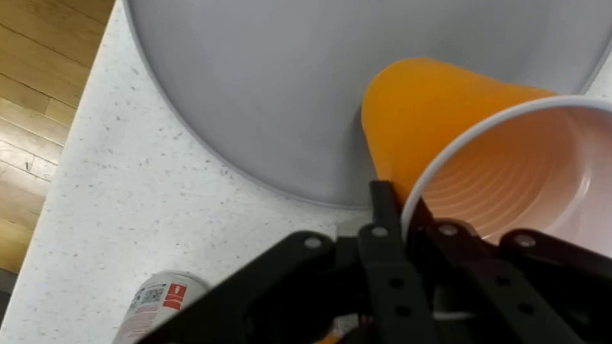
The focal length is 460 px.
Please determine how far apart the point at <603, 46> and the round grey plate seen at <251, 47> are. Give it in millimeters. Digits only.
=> 196
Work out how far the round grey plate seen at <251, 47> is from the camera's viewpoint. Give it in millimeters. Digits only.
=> 264
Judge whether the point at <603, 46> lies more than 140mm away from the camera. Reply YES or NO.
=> YES
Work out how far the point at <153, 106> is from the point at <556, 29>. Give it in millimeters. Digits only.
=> 238
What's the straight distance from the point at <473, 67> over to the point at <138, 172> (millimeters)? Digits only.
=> 217
